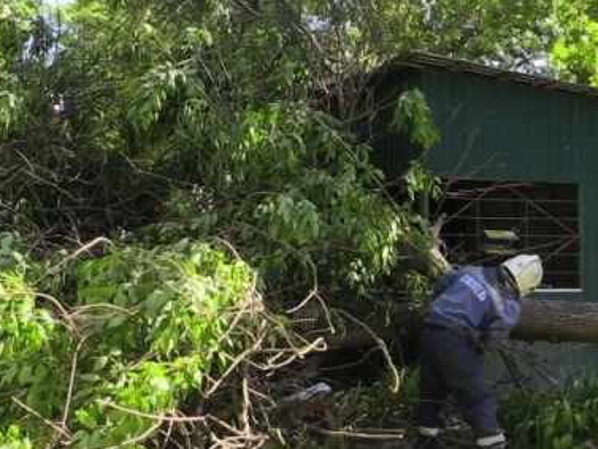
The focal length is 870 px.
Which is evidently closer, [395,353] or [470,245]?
[395,353]

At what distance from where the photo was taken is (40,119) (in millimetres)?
6858

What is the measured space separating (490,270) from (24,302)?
11.1ft

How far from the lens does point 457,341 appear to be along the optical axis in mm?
5674

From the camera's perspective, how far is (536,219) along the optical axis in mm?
9105

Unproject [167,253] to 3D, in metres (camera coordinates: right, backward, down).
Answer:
(-0.72, -4.75, 0.16)

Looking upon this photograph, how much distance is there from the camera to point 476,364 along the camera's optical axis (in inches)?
225

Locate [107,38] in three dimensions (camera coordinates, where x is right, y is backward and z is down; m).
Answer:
(-1.59, -7.27, -1.53)

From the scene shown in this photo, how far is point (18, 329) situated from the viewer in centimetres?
417

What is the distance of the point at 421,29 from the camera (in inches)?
641

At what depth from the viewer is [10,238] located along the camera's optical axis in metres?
5.51

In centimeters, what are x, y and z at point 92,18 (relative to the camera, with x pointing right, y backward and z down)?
(-221, -940, -220)

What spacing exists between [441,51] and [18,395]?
12.9 m

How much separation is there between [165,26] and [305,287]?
8.90 ft

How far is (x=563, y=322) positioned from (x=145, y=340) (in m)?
3.60

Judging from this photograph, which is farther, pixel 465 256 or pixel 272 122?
pixel 465 256

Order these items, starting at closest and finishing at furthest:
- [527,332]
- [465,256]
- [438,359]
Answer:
[438,359] < [527,332] < [465,256]

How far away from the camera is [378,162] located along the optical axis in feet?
28.6

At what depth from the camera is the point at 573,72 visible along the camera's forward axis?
53.1ft

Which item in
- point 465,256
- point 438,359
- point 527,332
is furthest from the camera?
point 465,256

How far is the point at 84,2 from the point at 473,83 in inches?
250

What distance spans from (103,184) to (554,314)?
3.66 metres
